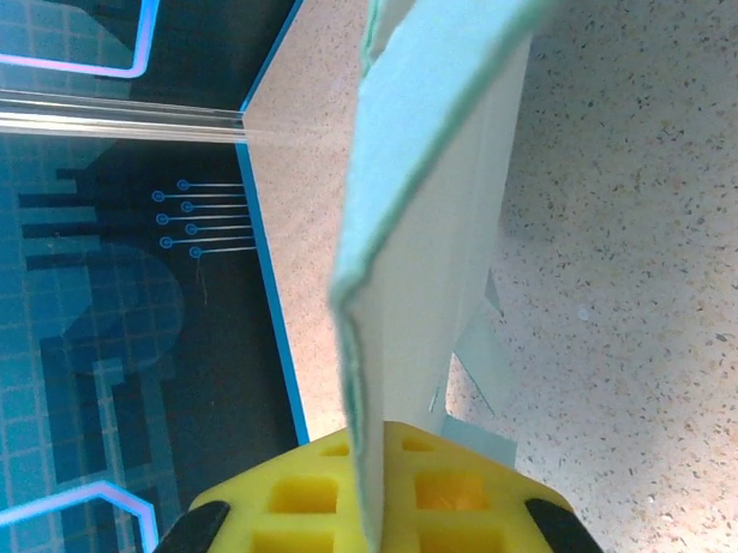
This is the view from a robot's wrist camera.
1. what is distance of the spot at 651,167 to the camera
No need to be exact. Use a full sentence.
Along the camera's viewing axis, the spot at 651,167 is 247 mm out.
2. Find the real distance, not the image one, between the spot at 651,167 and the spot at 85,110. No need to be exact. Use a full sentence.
A straight line from the spot at 651,167 to the spot at 85,110 would be 701 mm long.
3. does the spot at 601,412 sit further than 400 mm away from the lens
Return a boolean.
False
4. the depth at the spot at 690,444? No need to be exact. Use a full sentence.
Relative to the camera, the spot at 690,444 sits at a depth of 244 mm.
